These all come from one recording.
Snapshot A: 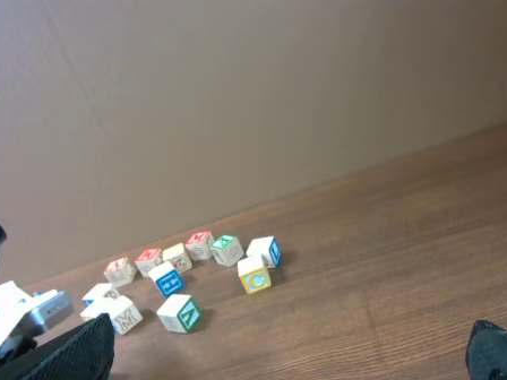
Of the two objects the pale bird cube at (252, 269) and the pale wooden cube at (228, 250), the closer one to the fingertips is the pale bird cube.
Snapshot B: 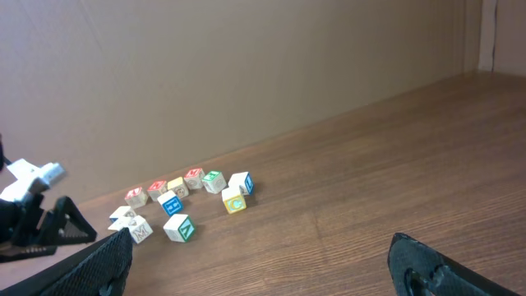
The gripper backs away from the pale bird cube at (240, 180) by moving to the right.
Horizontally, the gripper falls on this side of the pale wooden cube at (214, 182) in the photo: right
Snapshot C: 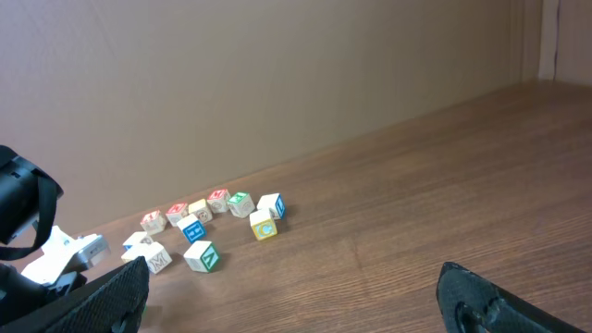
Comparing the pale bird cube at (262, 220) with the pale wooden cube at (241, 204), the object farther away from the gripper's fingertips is the pale wooden cube.
